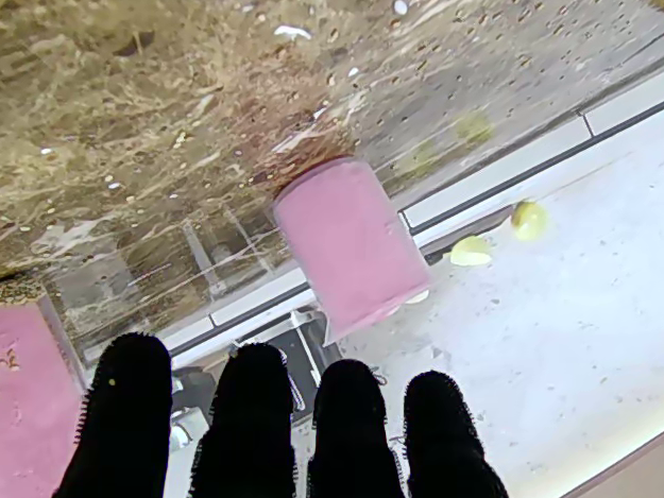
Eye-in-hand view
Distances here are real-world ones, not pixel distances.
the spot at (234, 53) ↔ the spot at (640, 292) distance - 0.616 m
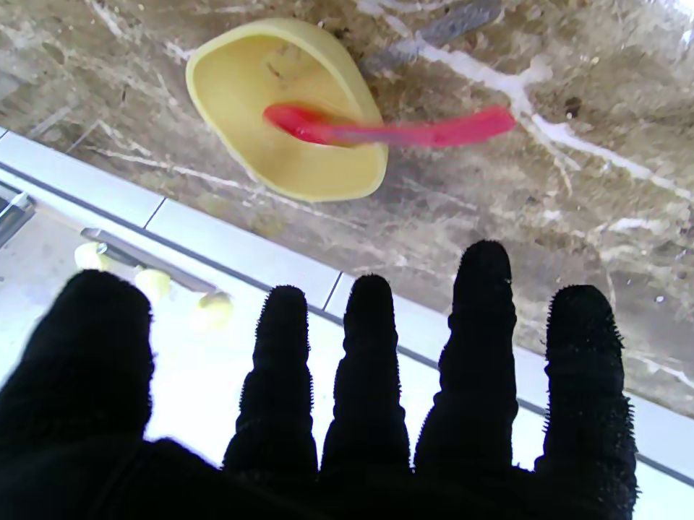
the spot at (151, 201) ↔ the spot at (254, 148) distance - 0.297 m
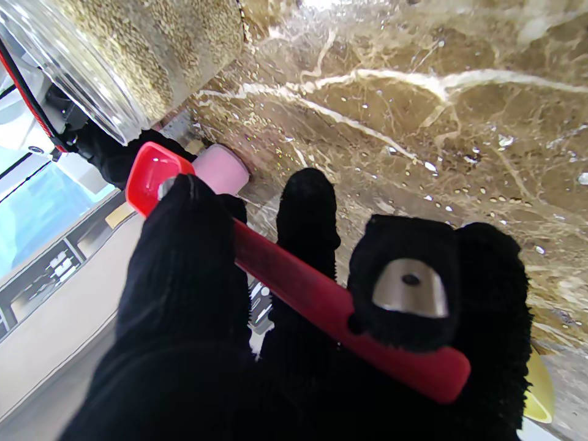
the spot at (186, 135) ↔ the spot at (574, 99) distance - 0.374 m
